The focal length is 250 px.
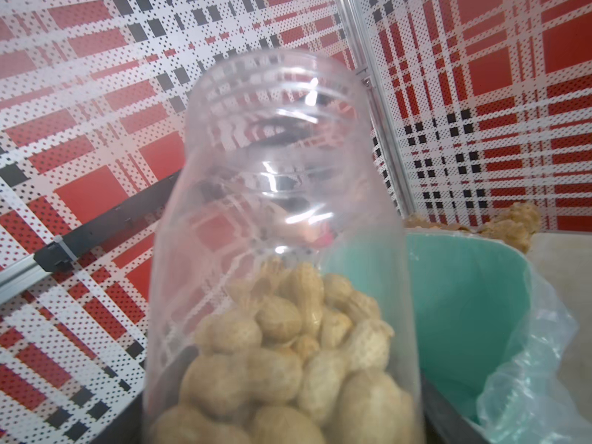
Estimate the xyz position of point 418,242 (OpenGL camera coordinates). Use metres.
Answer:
(0.161, -0.025, -0.334)

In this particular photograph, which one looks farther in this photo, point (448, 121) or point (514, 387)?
point (448, 121)

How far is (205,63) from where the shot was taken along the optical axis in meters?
0.437

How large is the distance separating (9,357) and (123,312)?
0.124 m

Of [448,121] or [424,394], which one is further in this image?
[448,121]

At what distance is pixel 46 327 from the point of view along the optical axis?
12.80 inches

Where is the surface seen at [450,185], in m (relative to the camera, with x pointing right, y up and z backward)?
(0.441, 0.098, -0.726)

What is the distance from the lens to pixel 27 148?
0.303 metres

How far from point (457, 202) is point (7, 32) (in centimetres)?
94.8

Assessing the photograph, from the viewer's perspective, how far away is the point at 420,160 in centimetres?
74.7

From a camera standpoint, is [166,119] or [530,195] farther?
[530,195]

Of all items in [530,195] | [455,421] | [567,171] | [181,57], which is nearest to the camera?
[455,421]

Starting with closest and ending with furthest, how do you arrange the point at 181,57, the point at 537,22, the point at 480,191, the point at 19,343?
1. the point at 19,343
2. the point at 181,57
3. the point at 537,22
4. the point at 480,191

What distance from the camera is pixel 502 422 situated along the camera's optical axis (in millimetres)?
146

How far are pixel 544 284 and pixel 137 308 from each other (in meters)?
0.497

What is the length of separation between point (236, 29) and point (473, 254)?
52.6 cm

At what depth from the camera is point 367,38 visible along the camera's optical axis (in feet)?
2.157

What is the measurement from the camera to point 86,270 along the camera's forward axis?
0.348 meters

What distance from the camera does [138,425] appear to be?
0.199 feet

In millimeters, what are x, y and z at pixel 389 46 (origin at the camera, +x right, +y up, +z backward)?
(236, 419, -639)

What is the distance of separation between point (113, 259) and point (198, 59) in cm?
34.3

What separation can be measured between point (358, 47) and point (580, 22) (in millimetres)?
408

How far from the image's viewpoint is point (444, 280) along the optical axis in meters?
0.331
